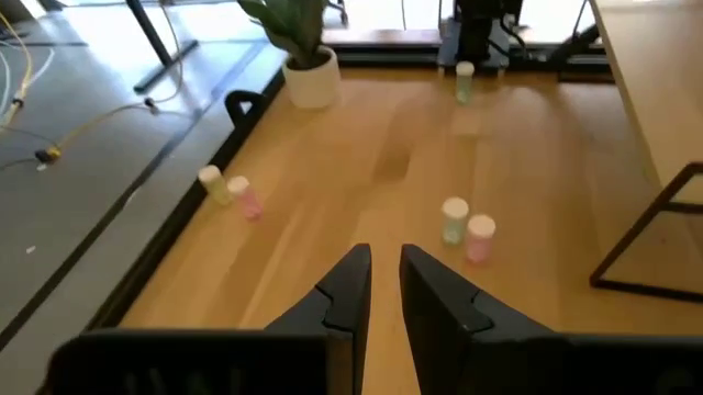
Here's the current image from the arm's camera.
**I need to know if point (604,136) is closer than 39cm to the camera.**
No

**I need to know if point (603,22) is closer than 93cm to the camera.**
Yes

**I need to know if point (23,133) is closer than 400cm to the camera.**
Yes

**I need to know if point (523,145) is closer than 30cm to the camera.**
No

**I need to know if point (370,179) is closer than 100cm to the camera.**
Yes

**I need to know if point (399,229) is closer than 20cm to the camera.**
No

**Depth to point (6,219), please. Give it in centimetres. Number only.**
194.4

